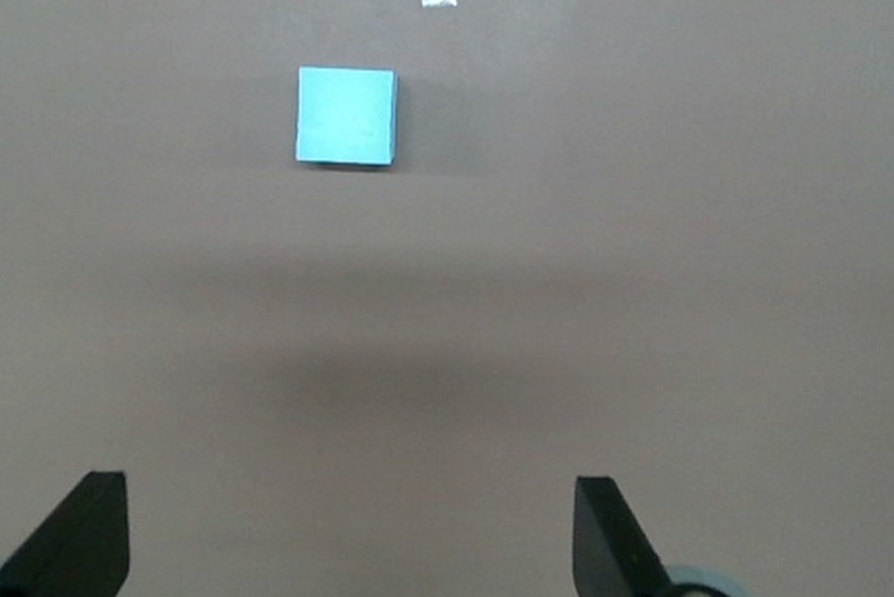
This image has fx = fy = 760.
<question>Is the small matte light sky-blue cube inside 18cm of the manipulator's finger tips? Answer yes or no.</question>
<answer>No</answer>
